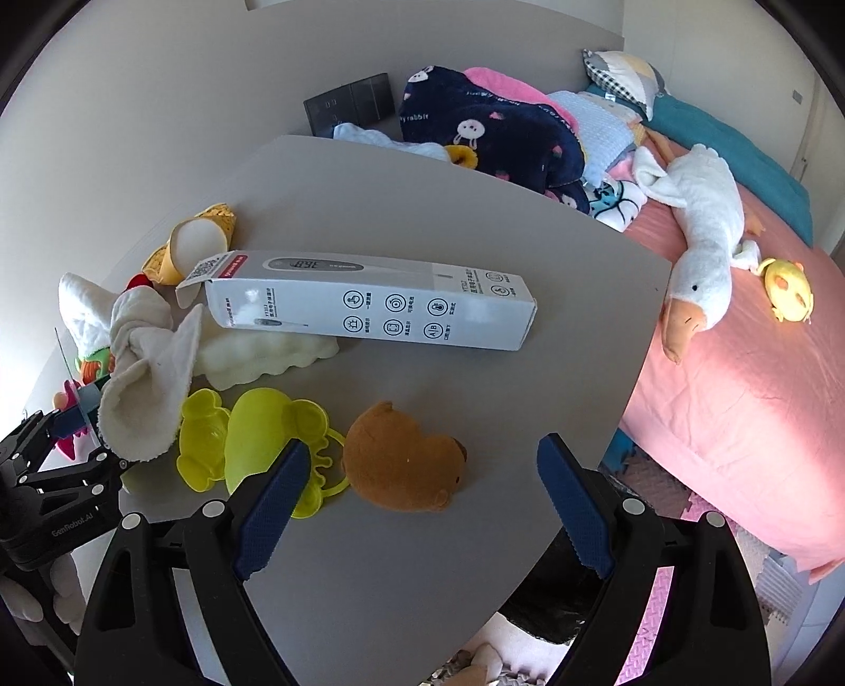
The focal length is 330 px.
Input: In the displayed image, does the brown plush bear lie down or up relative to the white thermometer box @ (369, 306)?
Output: down
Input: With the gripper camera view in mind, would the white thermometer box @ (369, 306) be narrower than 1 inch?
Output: No.
